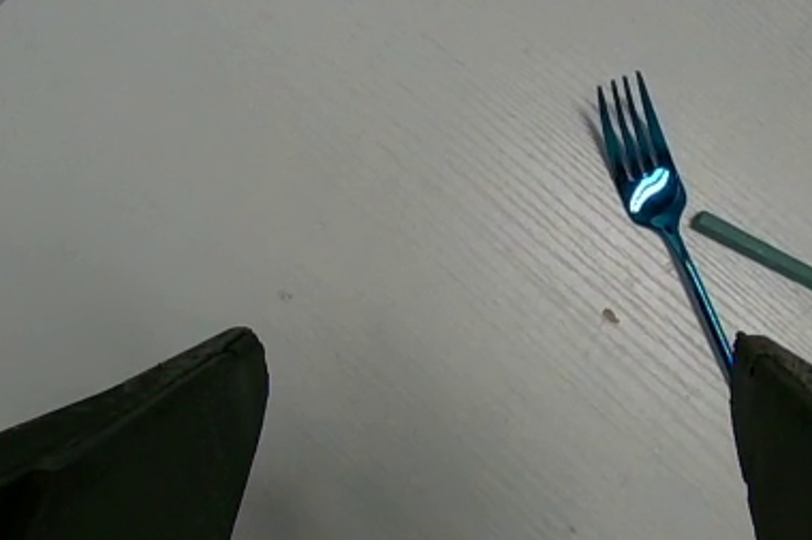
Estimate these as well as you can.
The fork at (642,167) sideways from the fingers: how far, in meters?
0.049 m right.
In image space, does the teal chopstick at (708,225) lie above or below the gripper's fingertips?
Above.
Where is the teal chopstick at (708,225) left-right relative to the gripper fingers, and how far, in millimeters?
74 mm right.
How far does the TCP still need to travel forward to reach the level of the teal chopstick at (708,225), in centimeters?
12.9 cm.
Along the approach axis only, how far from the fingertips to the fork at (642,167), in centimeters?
14.6 cm.
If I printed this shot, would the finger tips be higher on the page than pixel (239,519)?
Yes.
